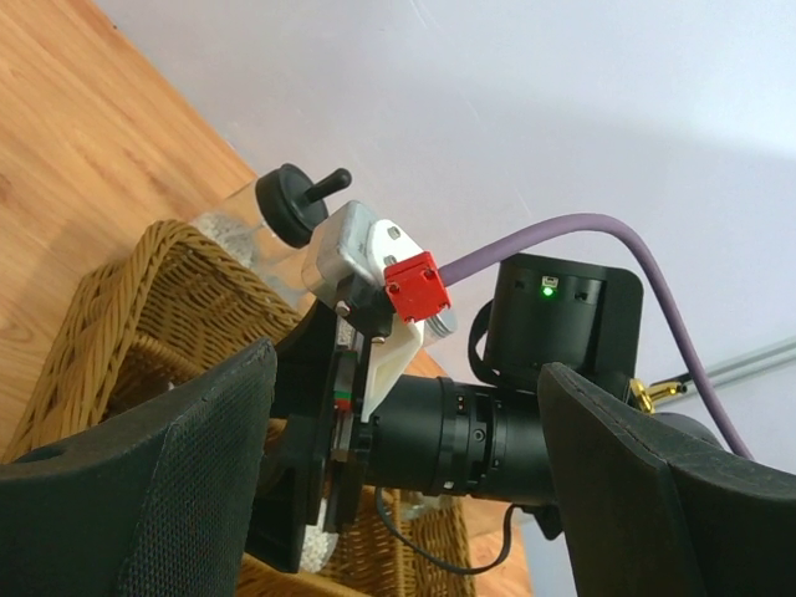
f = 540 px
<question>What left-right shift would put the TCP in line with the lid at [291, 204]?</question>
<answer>Left 9.5 centimetres.</answer>
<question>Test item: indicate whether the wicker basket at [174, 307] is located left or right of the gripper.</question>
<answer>Left.</answer>
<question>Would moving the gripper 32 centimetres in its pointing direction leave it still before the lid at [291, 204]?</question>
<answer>Nope.</answer>
